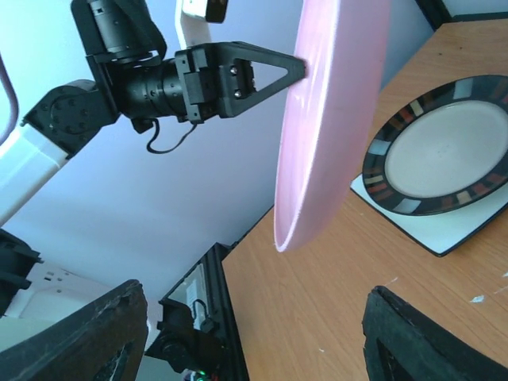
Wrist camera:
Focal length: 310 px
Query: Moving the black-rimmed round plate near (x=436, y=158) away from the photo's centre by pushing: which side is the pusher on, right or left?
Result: Left
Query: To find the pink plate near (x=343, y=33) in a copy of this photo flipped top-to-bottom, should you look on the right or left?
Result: Right
